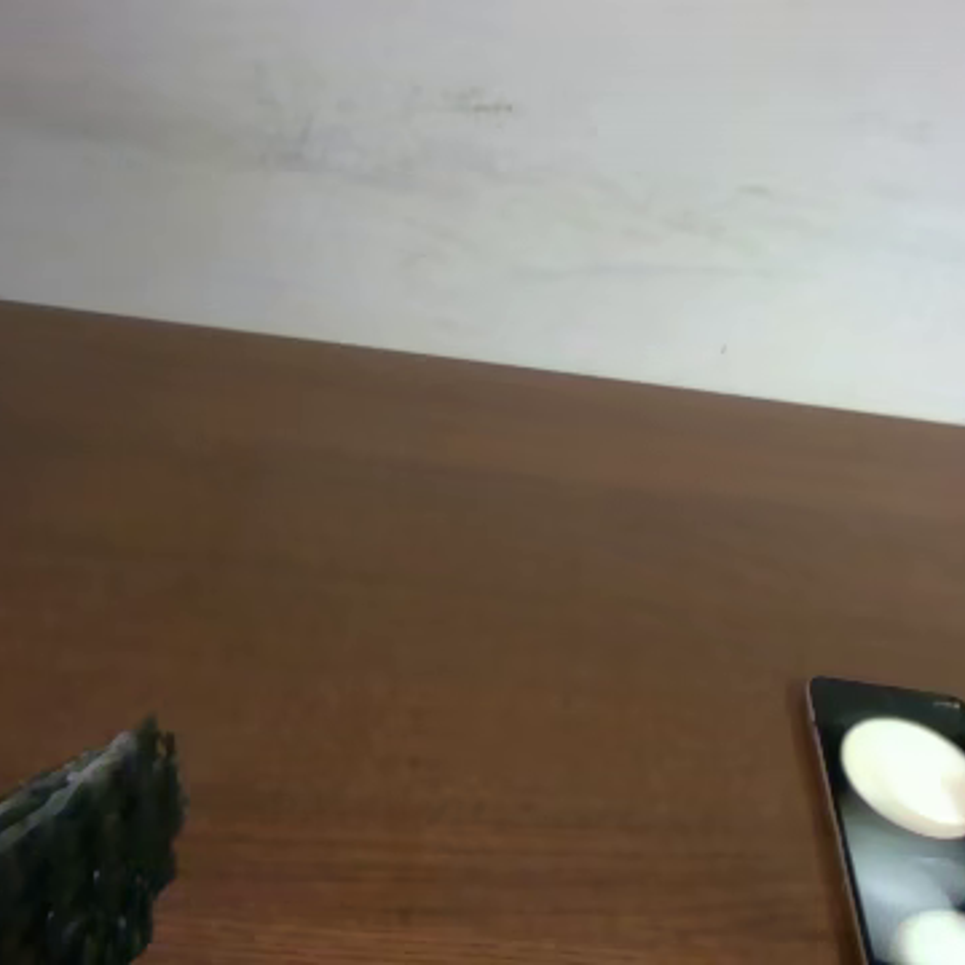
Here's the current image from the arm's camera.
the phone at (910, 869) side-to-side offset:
10.7 centimeters right
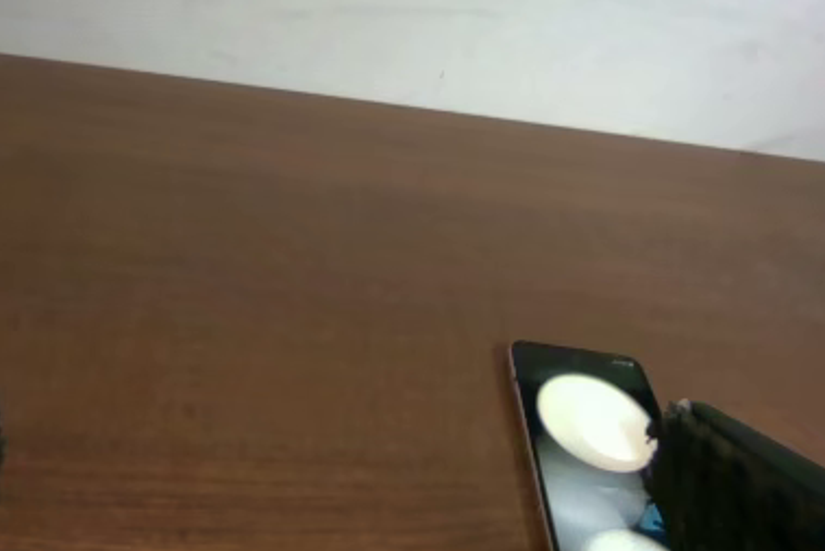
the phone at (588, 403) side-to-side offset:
11.9 centimeters right
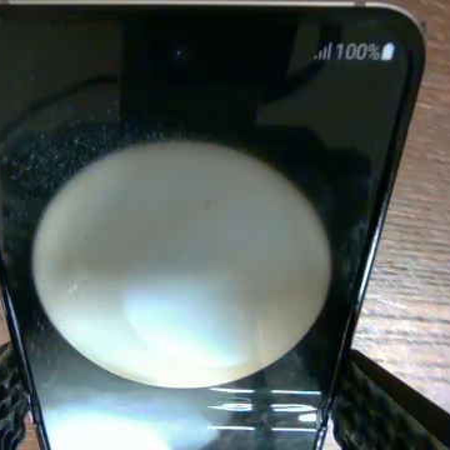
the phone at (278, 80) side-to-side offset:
1.5 centimeters right
